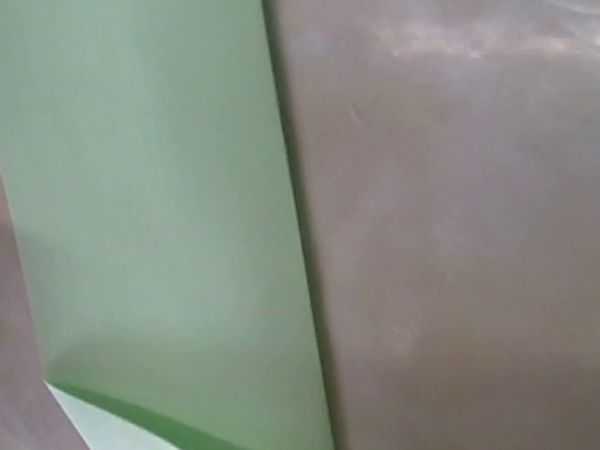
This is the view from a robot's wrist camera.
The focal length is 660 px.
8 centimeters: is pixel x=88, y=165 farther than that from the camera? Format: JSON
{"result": true}

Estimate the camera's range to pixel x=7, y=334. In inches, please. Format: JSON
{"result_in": 7.2}

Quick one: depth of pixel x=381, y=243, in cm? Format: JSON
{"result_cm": 9.5}

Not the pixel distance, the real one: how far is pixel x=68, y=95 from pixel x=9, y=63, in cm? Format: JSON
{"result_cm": 2.5}

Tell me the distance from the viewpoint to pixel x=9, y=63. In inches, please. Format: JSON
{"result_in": 5.9}

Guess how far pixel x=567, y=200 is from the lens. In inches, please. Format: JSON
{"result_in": 3.1}

